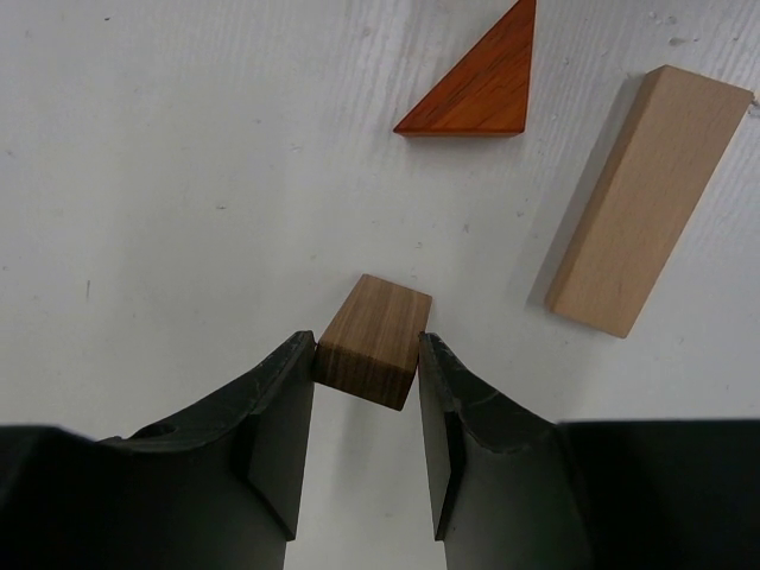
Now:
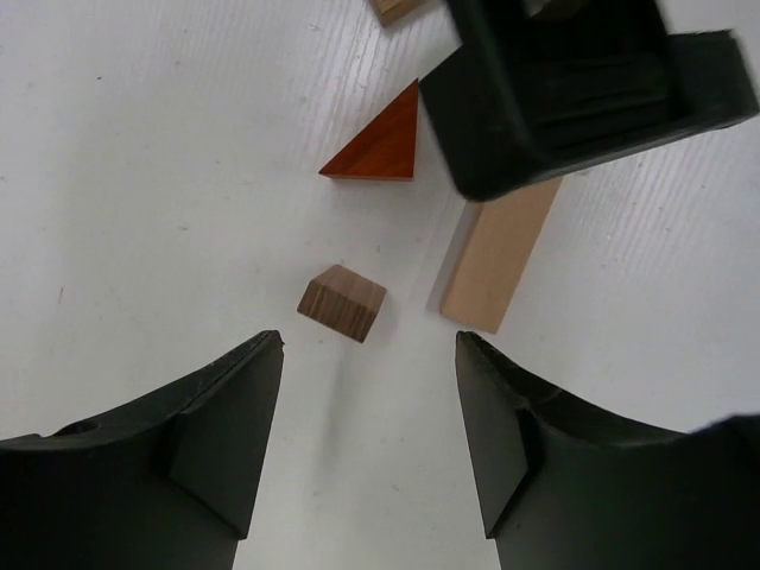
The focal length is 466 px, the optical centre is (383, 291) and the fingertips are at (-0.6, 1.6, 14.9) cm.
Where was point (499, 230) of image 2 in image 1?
[638, 202]
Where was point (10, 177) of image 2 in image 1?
[19, 154]
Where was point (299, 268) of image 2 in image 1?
[364, 255]
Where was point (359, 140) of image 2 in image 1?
[450, 81]
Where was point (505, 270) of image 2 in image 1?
[643, 254]
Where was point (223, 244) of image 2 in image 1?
[269, 225]
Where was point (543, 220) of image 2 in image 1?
[704, 184]
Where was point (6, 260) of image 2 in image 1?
[27, 252]
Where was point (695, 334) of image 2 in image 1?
out of view
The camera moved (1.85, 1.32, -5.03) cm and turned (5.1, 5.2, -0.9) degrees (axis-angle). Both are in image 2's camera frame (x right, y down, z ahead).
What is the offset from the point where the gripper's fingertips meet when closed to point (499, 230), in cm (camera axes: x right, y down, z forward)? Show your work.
In image 1: (638, 202)
Lens distortion: small
Without the rotation = (638, 202) rotated by (-5.1, -5.2, 0.9) degrees = (584, 251)
Parallax in x = 584 - 499 = 85 px
Pixels from centre = 584 - 383 = 201 px
Depth = (focal length × move right - pixels from centre × move ahead) / parallax = (466 × 1.85 - 201 × (-5.03)) / 85 = (862.1 - (-1011.03)) / 85 = 1873.13 / 85 = 22.0 cm
Right of the camera = (x - centre x) × depth / focal length = (499 - 383) × 22.0 / 466 = 5.5 cm
Down from the camera = (y - centre y) × depth / focal length = (230 - 291) × 22.0 / 466 = -2.9 cm
Offset = (right, down, depth) - fingertips = (5.5, -2.9, 22.0) - (-0.6, 1.6, 14.9) = (6.1, -4.5, 7.1) cm
Is that point where the fingertips would close? no
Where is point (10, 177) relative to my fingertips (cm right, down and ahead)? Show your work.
In image 1: (19, 154)
Lens distortion: small
Without the rotation = (19, 154) rotated by (-5.1, -5.2, 0.9) degrees = (-42, 183)
Parallax in x = -42 - 10 = -52 px
Pixels from centre = -42 - 383 = -425 px
Depth = (focal length × move right - pixels from centre × move ahead) / parallax = (466 × 1.85 - (-425) × (-5.03)) / (-52) = (862.1 - 2137.75) / (-52) = -1275.65 / (-52) = 24.5 cm
Right of the camera ≈ -19.9 cm
Down from the camera ≈ -6.1 cm
Offset = (right, down, depth) - fingertips = (-19.9, -6.1, 24.5) - (-0.6, 1.6, 14.9) = (-19.3, -7.7, 9.6) cm
Is that point where the fingertips would close? no
